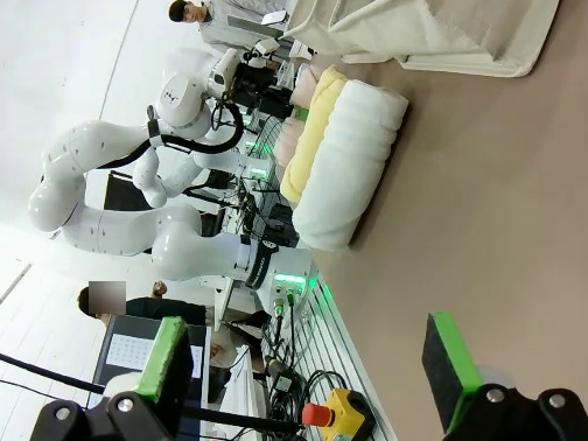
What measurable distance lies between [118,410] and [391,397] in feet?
1.016

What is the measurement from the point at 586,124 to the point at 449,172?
157 mm

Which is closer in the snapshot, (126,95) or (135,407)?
(135,407)

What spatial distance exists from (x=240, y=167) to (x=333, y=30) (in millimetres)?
1710

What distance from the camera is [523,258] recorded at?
0.856 ft

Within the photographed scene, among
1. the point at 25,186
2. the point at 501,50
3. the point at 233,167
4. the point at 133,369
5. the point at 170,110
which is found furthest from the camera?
the point at 25,186

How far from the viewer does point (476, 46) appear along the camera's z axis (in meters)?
0.285

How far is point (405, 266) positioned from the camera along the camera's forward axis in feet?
1.332

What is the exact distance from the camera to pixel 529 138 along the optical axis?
283mm

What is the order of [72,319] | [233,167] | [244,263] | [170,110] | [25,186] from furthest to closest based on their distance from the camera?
[25,186], [72,319], [233,167], [244,263], [170,110]

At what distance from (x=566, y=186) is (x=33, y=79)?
206.04 inches

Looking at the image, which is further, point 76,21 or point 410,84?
point 76,21

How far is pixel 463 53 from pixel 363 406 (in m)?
0.551

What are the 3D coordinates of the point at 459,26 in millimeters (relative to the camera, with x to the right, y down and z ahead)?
(121, -145, 275)

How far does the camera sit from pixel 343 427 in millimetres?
607

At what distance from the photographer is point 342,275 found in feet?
1.784

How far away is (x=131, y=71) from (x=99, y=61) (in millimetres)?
400

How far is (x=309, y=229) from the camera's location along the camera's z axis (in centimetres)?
51.1

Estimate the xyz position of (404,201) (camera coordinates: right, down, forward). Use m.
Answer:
(0.119, -0.021, 0.446)

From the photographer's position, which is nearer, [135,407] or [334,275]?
[135,407]

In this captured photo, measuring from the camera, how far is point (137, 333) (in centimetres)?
132.5

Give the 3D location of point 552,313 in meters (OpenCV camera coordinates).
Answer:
(0.159, 0.058, 0.223)

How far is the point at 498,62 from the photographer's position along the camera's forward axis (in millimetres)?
309
